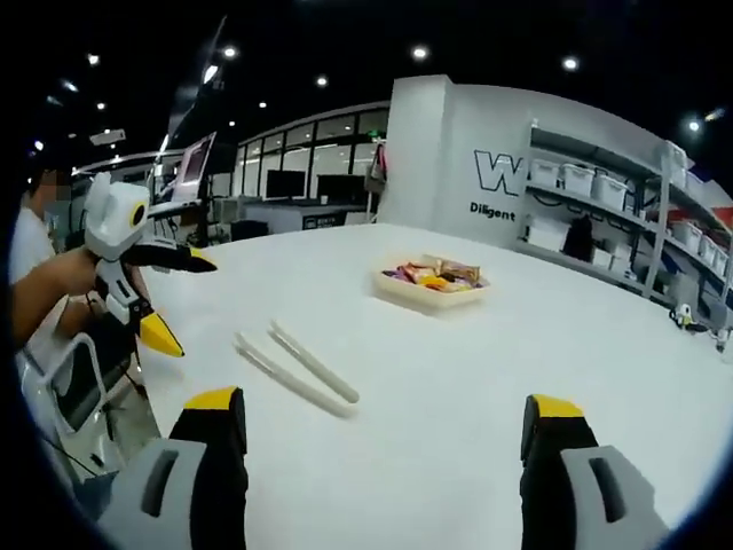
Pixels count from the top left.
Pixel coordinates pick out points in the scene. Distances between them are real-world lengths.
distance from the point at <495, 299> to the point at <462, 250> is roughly 419 millimeters
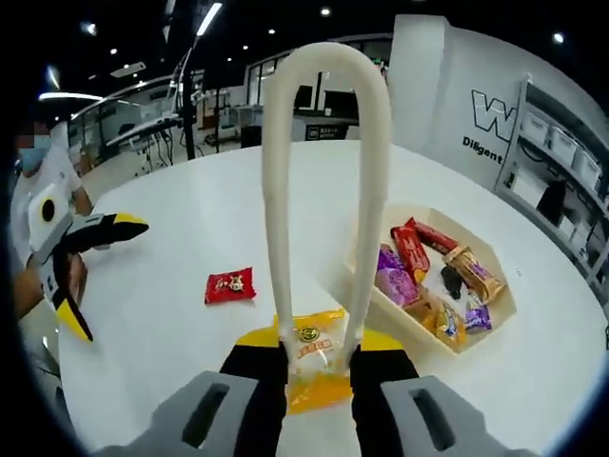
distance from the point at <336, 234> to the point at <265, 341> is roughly 173 millimeters
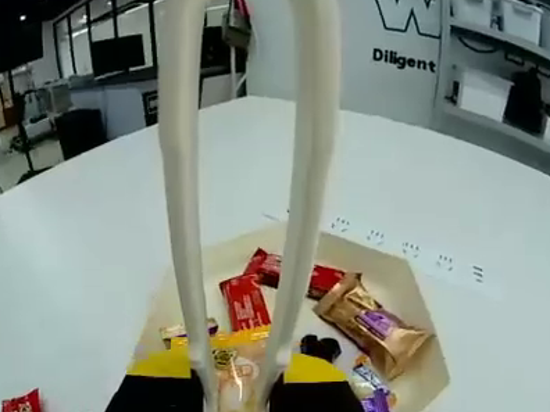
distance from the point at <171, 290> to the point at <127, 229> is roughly 143 millimeters
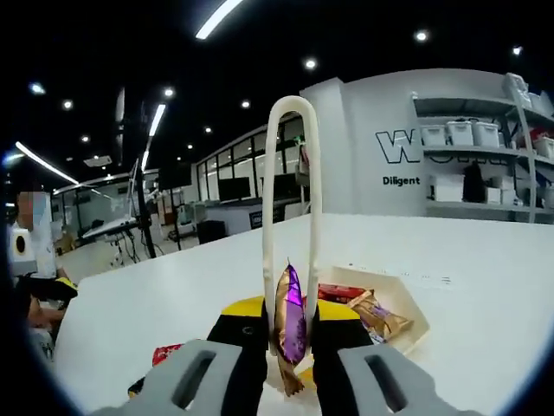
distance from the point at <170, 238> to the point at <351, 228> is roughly 4412 millimeters
